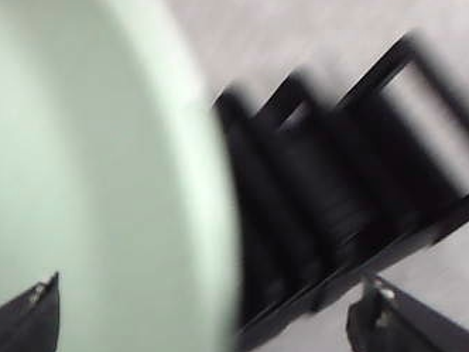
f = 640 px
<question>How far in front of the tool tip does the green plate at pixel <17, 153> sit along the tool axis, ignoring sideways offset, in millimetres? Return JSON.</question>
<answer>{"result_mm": 85}</answer>
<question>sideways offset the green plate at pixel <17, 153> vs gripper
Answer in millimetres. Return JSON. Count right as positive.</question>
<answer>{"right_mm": -64}</answer>
